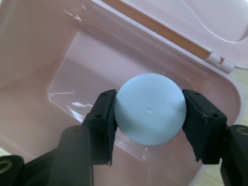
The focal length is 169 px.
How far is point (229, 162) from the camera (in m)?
0.069
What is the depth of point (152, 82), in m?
0.091
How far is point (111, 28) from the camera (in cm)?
25.2
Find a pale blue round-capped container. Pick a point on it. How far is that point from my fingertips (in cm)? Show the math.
Where the fingertips would meet: pixel (147, 102), depth: about 11.2 cm
Pale blue round-capped container: pixel (150, 114), depth: about 8.8 cm
Forward = object depth - fingertip depth = 8.8 - 11.2 = -2.4 cm
Right of the fingertips: about 0.0 cm
Down from the fingertips: about 0.5 cm
Distance = sqrt(forward^2 + right^2 + down^2) = sqrt((-2.4)^2 + 0.0^2 + 0.5^2) = 2.5 cm
